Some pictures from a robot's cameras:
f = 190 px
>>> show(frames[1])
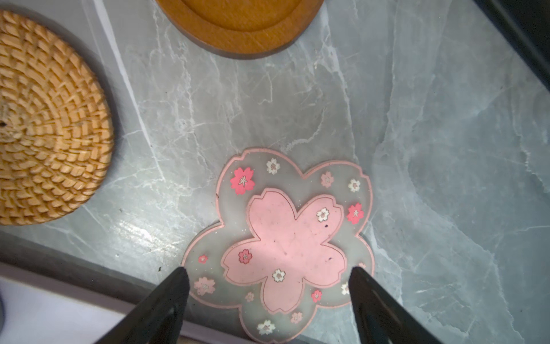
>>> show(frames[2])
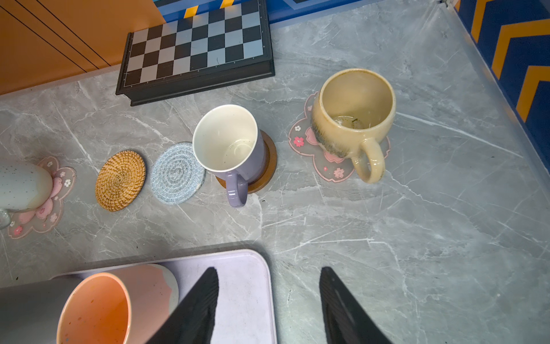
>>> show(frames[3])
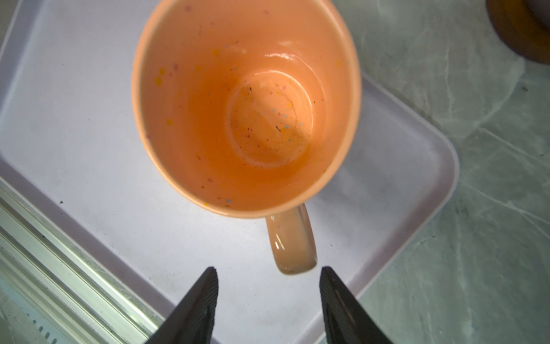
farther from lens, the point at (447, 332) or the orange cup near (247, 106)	the point at (447, 332)
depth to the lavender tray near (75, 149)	19.3 centimetres
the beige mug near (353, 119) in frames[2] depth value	30.8 centimetres
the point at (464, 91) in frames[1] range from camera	15.1 centimetres
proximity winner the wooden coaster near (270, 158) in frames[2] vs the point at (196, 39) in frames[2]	the wooden coaster near (270, 158) in frames[2]
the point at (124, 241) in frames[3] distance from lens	19.7 centimetres
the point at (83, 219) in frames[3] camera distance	20.1 centimetres
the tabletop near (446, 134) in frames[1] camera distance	15.5 centimetres
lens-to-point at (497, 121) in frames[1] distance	16.1 centimetres
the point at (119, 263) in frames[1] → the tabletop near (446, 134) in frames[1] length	26.2 centimetres
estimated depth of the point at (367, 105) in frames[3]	15.4 centimetres
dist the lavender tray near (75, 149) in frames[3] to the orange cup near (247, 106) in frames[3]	19.1 centimetres
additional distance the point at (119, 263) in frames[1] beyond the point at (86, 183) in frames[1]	2.1 centimetres
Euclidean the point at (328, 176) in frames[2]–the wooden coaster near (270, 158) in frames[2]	9.5 centimetres
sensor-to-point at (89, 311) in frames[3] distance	21.7 centimetres
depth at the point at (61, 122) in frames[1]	10.8 centimetres
